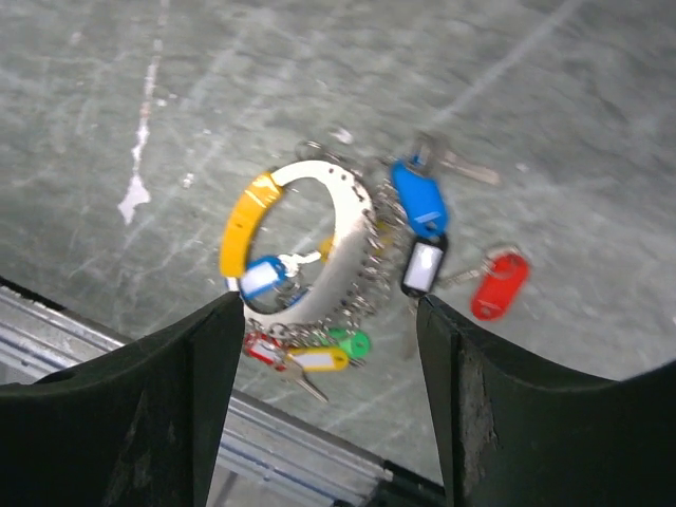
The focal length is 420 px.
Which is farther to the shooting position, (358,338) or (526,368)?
(358,338)

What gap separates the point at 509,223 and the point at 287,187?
0.132m

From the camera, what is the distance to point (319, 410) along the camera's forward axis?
1.084 ft

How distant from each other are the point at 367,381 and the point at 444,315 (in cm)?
20.2

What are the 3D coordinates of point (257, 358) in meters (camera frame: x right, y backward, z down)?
(-0.068, -0.317, 0.083)

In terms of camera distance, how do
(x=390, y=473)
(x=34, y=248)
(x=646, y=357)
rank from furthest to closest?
(x=390, y=473), (x=34, y=248), (x=646, y=357)

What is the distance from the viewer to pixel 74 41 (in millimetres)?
238

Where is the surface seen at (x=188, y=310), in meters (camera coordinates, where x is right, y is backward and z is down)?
(-0.118, -0.310, 0.045)

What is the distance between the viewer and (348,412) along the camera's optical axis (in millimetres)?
325

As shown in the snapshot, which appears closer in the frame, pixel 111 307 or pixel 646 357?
pixel 646 357

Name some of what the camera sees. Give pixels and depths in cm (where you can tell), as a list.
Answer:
- keyring [351, 222]
- red-tagged key [496, 283]: 25.0 cm
- keys [419, 202]: 23.6 cm

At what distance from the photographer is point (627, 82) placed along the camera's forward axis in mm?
197

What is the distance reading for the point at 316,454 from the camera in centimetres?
35.4

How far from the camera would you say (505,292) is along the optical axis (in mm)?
251

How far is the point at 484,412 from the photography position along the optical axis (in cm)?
8.1

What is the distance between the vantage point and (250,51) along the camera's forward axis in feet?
0.730

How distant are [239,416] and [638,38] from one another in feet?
1.201

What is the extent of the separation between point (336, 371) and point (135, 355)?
23.4cm
